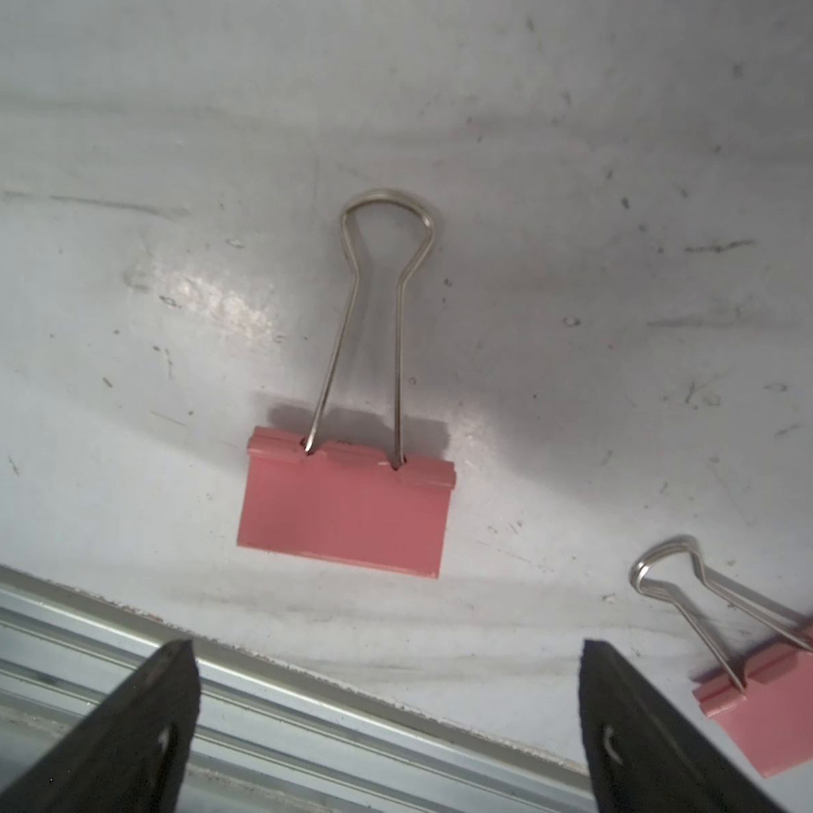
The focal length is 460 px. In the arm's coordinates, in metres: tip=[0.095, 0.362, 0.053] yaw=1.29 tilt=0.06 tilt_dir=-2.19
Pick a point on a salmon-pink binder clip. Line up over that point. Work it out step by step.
Salmon-pink binder clip: at (345, 517)
Spot straight below the gripper: (397, 579)
Offset right in the image ≈ -0.013 m
Offset up in the image ≈ 0.015 m
Image right, in the arm's axes = (cos(yaw), sin(yaw)) = (cos(1.29), sin(1.29)) = (0.277, 0.961)
Image up, in the arm's axes = (-sin(yaw), cos(yaw)) = (-0.961, 0.277)
Move = offset right · image right + offset up · image up = -0.013 · (0.277, 0.961) + 0.015 · (-0.961, 0.277) = (-0.018, -0.008) m
Goal = tip + move = (0.095, 0.362) + (-0.018, -0.008) = (0.077, 0.354) m
Distance to move = √((-0.018)² + (-0.008)²) = 0.01970 m
Lined up to begin with (within 0.02 m)? 0.01970 < 0.02, so yes
